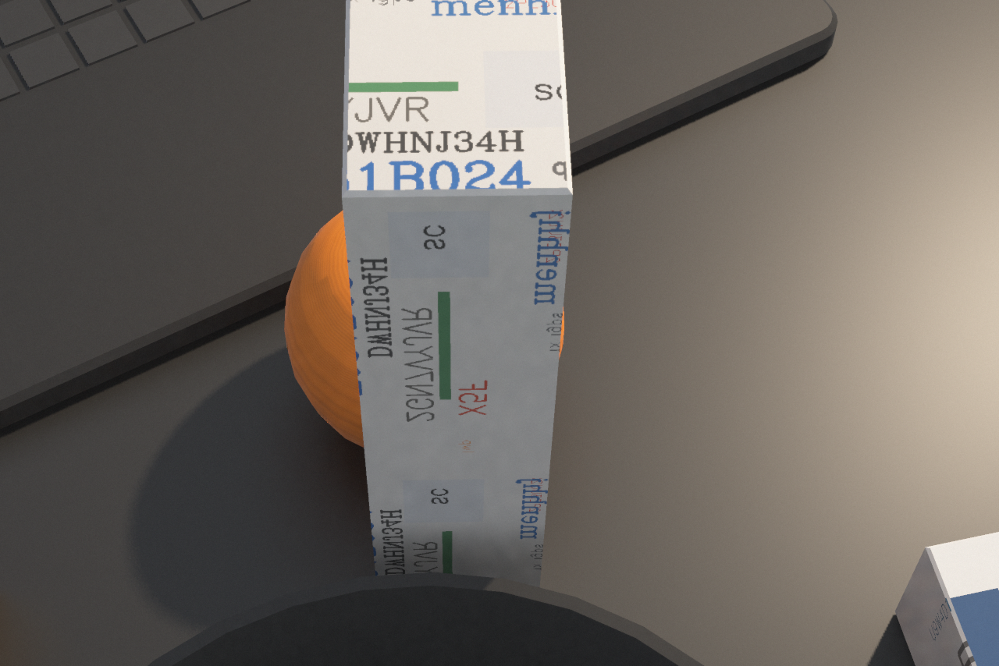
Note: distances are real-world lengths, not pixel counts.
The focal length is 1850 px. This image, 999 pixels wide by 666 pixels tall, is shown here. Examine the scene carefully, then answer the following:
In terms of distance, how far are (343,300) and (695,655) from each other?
12.7 cm

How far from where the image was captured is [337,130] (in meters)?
0.55

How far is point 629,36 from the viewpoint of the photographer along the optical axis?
1.866 ft

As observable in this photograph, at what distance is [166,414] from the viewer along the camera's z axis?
0.51 meters

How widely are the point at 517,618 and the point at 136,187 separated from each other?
8.29 inches

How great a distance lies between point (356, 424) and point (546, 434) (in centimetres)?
11.9

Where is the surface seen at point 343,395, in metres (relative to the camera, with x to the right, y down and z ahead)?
(-0.039, 0.016, 0.460)

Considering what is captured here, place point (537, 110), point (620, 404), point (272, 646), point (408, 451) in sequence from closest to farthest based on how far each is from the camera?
point (537, 110) → point (408, 451) → point (272, 646) → point (620, 404)

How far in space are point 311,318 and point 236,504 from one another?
0.207 feet

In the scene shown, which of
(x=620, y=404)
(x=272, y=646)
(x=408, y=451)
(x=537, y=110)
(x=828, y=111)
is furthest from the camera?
(x=828, y=111)

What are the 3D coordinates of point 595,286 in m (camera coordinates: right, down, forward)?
(0.027, -0.013, 0.533)

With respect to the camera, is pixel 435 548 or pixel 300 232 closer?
pixel 435 548

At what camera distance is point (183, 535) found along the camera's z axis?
48.7 centimetres

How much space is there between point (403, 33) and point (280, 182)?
0.763ft

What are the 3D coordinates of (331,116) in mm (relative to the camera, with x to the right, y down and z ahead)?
(-50, -64, 549)

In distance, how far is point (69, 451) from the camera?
50.0cm

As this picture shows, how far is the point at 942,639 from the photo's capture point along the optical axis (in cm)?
44.7

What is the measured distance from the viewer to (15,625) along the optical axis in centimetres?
47.3

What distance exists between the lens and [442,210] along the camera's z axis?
294 mm

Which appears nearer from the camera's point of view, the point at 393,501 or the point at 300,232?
the point at 393,501

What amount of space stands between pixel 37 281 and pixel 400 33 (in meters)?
0.24

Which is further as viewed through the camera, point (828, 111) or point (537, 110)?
point (828, 111)

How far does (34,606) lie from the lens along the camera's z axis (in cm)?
47.6
